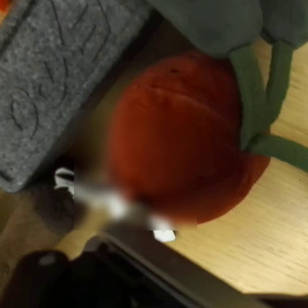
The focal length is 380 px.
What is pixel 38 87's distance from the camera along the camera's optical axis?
0.576 feet

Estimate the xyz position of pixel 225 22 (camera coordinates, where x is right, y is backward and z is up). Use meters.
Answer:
(0.026, -0.136, 0.048)

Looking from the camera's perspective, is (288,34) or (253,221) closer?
(288,34)

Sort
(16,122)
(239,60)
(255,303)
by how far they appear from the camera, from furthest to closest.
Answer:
(16,122)
(239,60)
(255,303)

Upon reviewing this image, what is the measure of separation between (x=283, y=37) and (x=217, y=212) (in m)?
0.075

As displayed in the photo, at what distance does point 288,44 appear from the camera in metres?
0.151

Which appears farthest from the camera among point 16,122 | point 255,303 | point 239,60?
point 16,122

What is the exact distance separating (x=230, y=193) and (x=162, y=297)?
7.0cm

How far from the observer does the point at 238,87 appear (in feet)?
0.477

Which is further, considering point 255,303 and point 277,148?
point 277,148

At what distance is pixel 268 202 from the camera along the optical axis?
0.220 m

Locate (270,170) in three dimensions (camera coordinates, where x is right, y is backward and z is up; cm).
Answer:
(6.7, -21.5, -0.9)

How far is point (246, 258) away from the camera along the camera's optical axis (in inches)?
9.09

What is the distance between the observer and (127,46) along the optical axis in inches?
6.50

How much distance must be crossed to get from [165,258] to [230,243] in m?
0.142

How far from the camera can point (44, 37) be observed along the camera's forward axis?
6.70 inches

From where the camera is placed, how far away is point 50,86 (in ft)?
0.572

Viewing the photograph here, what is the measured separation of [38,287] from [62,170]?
128 millimetres

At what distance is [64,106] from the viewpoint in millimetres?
175

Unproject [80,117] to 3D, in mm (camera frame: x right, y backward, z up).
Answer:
(-35, -187, 17)

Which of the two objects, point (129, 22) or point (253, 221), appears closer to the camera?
point (129, 22)

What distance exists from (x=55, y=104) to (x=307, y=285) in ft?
0.588

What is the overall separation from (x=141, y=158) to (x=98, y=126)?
0.301ft
